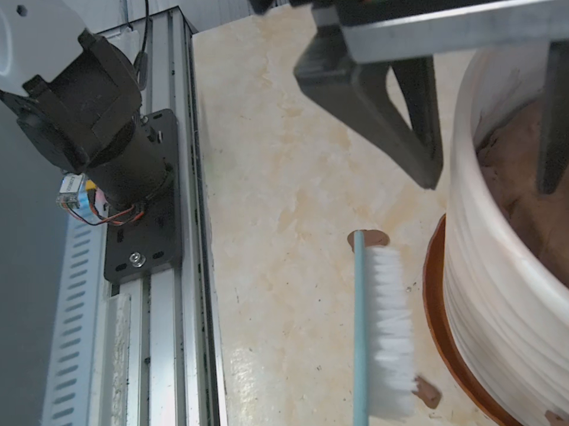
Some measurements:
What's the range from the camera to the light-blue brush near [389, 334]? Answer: roughly 108mm
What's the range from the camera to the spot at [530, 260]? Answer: roughly 114mm
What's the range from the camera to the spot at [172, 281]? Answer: roughly 373mm
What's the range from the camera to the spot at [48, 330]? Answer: roughly 384mm
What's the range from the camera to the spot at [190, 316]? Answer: roughly 348mm
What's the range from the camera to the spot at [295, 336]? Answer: roughly 310mm
